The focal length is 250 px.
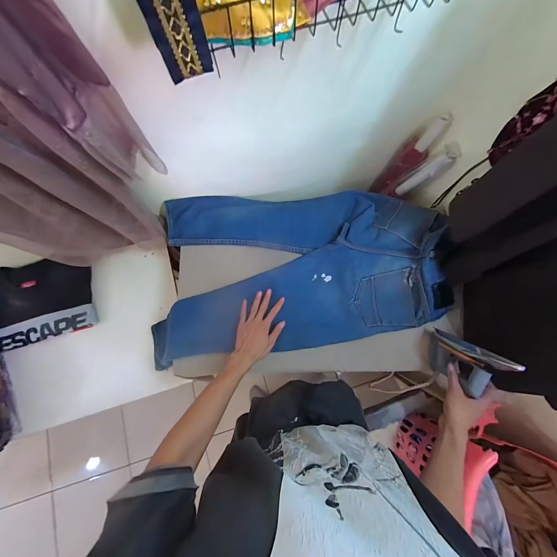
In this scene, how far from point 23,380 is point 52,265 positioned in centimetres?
35.5

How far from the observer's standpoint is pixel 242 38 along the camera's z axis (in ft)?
0.964

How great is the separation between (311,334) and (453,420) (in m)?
0.345

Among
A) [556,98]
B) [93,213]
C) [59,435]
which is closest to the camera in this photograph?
[556,98]

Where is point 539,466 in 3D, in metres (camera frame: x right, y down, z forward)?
(0.628, 0.452, 0.597)

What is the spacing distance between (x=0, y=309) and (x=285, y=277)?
0.881 metres

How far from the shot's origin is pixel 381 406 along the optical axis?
1.015 meters

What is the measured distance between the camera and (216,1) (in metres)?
0.264

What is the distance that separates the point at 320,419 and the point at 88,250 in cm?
81.9

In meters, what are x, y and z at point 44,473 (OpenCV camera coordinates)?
(-1.338, 1.116, 1.414)

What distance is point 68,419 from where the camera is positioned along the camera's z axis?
739 mm

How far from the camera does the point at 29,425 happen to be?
73.4 cm

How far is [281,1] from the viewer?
0.279 meters

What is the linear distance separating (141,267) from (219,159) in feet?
1.474

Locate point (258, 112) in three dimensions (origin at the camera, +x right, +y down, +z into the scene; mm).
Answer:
(-46, -384, 573)

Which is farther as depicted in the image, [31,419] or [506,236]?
[31,419]

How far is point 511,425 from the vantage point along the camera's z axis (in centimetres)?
73.6

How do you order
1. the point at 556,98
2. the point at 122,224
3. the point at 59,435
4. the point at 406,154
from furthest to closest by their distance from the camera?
1. the point at 59,435
2. the point at 406,154
3. the point at 122,224
4. the point at 556,98

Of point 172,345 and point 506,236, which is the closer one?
point 506,236

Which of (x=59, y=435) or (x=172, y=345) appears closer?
(x=172, y=345)

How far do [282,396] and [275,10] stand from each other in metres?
0.661

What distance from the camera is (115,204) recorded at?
1.996 ft

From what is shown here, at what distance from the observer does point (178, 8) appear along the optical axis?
0.236m
